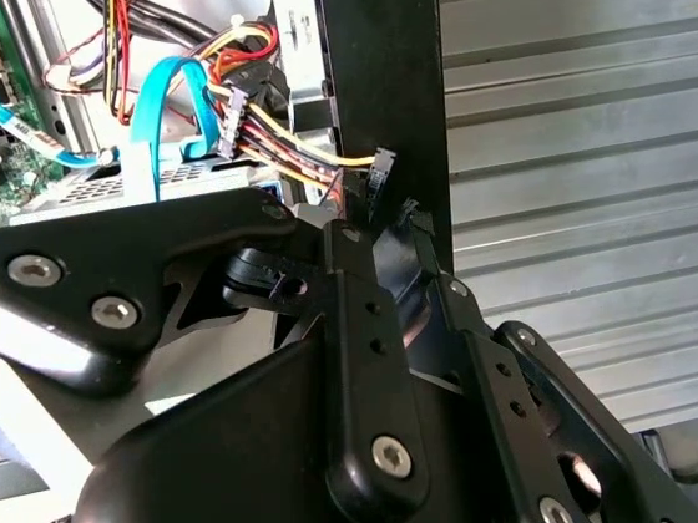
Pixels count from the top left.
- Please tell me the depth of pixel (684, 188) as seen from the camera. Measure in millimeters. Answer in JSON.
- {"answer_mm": 404}
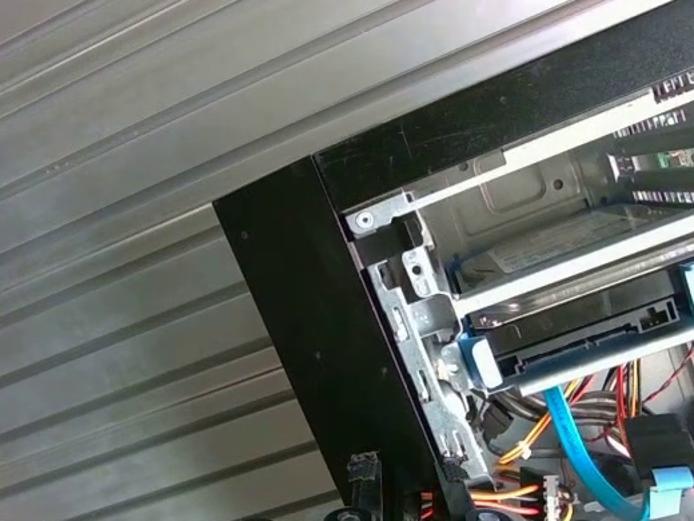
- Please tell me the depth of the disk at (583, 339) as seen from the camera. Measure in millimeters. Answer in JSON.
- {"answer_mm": 181}
